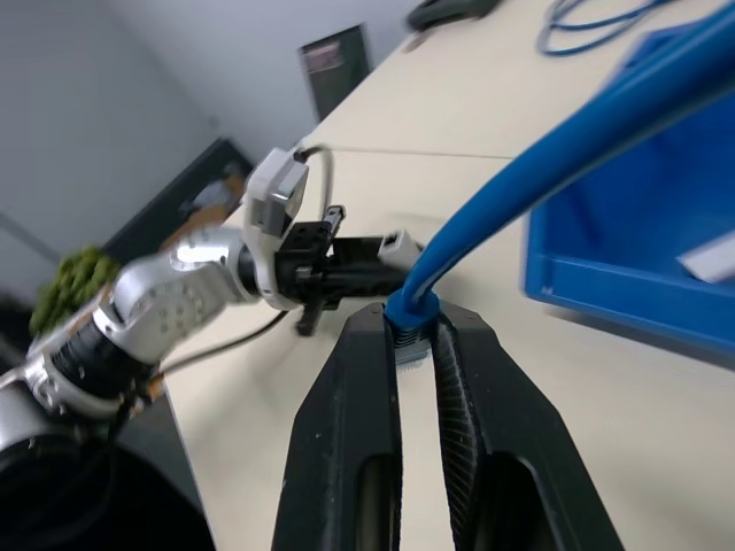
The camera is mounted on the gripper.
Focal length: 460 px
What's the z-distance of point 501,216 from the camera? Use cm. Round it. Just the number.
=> 6
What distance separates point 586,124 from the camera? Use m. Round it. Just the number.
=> 0.05
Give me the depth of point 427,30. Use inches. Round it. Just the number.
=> 34
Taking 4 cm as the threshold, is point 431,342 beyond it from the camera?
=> yes
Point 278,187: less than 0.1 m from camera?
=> no
